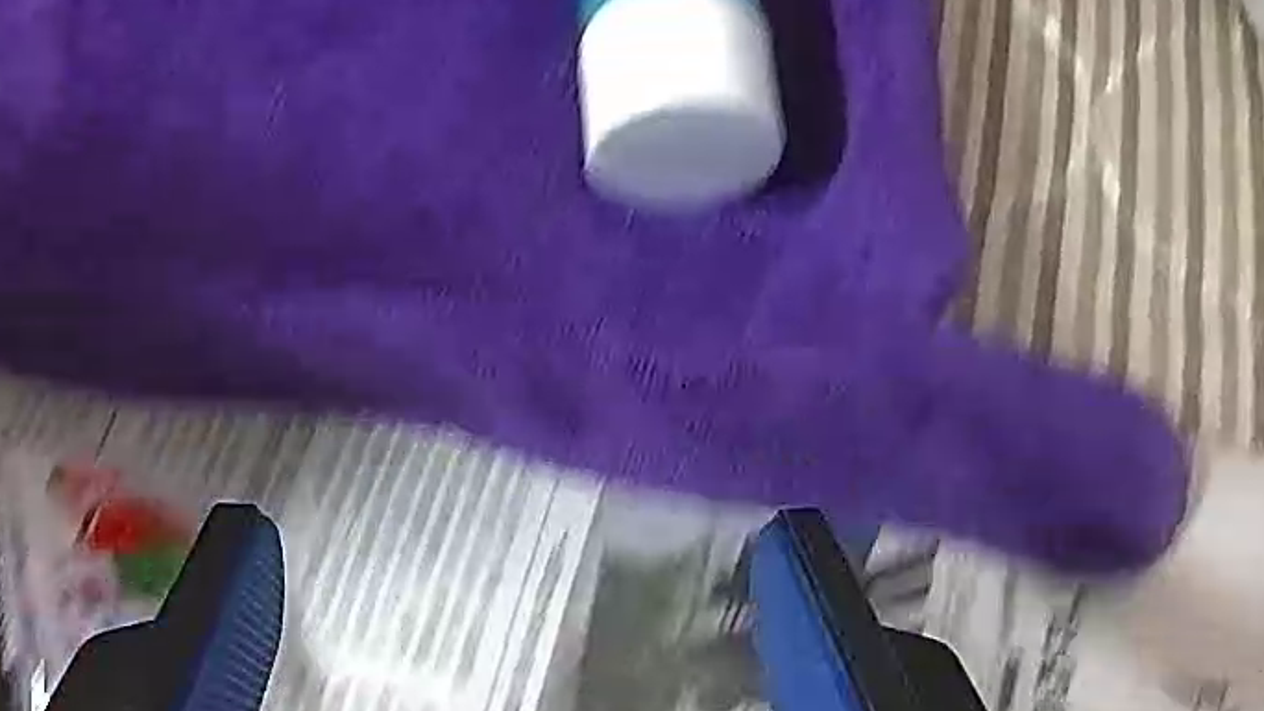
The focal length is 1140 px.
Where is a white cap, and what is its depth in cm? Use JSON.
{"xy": [673, 60], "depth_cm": 19.2}
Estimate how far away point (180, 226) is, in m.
0.229
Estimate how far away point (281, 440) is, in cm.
20.5
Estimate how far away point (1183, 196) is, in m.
0.205
